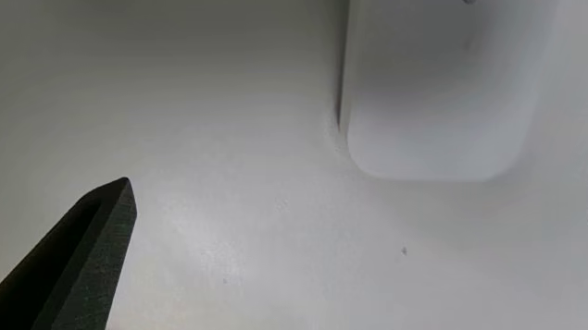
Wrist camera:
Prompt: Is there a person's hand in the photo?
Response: No, there isn't.

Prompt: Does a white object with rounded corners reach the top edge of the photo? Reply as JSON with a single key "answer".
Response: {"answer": "yes"}

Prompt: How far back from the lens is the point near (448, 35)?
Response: roughly 18.5 centimetres

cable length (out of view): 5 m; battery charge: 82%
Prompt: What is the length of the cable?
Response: 5 m

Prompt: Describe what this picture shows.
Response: A pointed dark piece, probably a gripper finger, enters from the lower left over a pale, nearly bare surface, with a smooth white object with rounded corners at the upper right.

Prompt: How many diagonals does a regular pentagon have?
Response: A regular pentagon has five diagonals.

